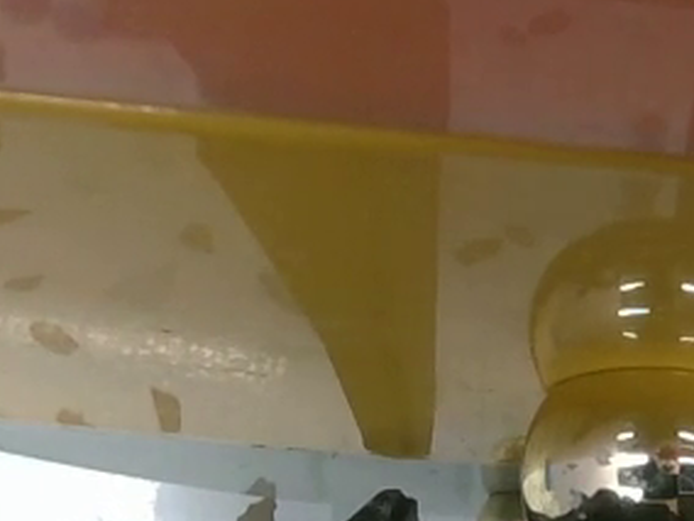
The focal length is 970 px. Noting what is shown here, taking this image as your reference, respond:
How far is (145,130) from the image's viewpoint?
0.088 m

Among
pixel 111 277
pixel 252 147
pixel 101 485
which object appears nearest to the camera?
pixel 252 147

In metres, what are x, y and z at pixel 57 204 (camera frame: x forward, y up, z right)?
(0.100, 0.005, -0.027)

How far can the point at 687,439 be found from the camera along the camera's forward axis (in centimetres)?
9.5

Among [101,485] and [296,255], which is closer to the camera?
[296,255]

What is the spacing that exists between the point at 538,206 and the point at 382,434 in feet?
0.204

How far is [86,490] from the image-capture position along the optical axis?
0.725 feet

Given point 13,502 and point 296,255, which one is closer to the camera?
point 296,255

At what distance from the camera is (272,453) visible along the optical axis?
8.60 inches

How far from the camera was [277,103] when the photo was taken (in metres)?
0.082

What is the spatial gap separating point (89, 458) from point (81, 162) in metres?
0.144

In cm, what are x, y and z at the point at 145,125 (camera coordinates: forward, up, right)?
(8.7, 1.1, -1.6)

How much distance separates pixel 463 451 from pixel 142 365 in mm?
47

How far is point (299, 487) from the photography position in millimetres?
216

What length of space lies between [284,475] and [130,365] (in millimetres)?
94

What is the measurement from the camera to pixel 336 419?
0.138m

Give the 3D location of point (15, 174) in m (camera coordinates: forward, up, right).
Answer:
(0.097, 0.007, -0.030)

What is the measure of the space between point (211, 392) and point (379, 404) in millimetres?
23

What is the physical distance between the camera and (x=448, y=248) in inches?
3.73

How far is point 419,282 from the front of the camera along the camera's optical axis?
0.330 feet

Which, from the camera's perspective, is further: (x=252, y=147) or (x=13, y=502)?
(x=13, y=502)

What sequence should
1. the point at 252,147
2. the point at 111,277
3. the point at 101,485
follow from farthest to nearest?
the point at 101,485 > the point at 111,277 > the point at 252,147

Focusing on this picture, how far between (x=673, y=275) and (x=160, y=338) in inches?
2.47
